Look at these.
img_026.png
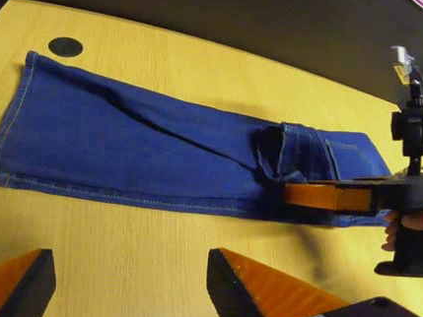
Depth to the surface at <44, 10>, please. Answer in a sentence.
The estimated depth of the surface at <44, 10> from the camera is 17.5 in.
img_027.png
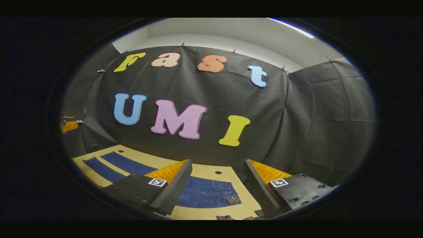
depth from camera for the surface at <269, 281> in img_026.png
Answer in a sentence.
Relative to the camera, the surface at <269, 281> in img_026.png sits at a depth of 4.8 in.
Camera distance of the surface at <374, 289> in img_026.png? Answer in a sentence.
The z-distance from the camera to the surface at <374, 289> in img_026.png is 16.7 in.
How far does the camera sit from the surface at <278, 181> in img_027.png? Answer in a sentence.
Along the camera's viewing axis, the surface at <278, 181> in img_027.png is 2.5 in out.
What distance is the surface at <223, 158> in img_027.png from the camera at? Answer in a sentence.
The surface at <223, 158> in img_027.png is at a depth of 31.2 in.
